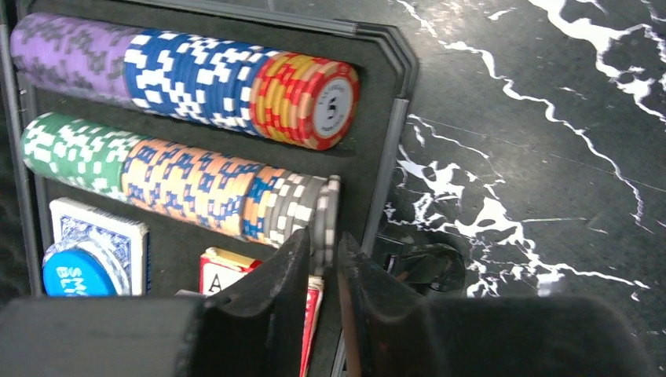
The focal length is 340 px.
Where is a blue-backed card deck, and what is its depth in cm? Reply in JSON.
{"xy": [98, 228], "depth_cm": 19.6}
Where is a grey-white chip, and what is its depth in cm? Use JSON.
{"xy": [328, 206], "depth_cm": 14.9}
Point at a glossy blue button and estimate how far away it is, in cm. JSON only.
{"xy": [75, 271], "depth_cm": 18.9}
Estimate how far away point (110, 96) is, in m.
0.161
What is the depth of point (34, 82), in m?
0.173
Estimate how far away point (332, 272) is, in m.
0.170
